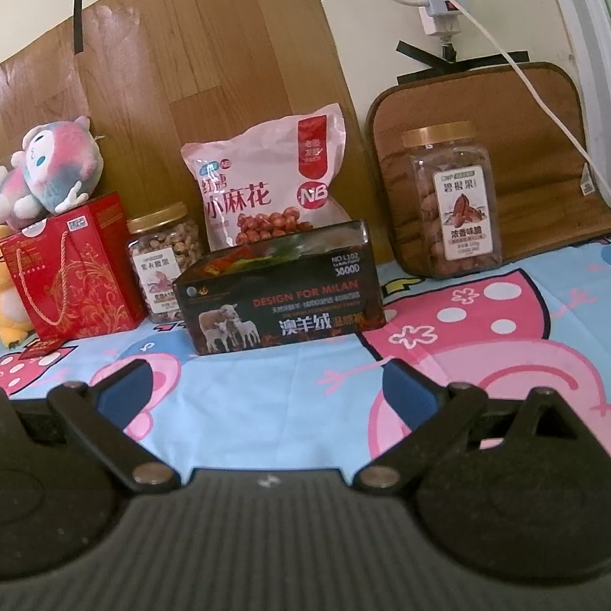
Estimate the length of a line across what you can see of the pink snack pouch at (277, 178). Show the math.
Real size: about 19.5 cm
Edge pixels: (203, 199), (341, 161)
Size in the image = sqrt((341 - 203)^2 + (199 - 161)^2) = 143 px
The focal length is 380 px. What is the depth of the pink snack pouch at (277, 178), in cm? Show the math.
Distance from the camera = focal length * real size / size in the image = 380 * 19.5 / 143 = 51.8 cm
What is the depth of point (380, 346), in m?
0.32
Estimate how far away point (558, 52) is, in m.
0.39
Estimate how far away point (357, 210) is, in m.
0.53
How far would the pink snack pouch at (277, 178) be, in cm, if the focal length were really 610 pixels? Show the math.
Distance from the camera = focal length * real size / size in the image = 610 * 19.5 / 143 = 83.2 cm
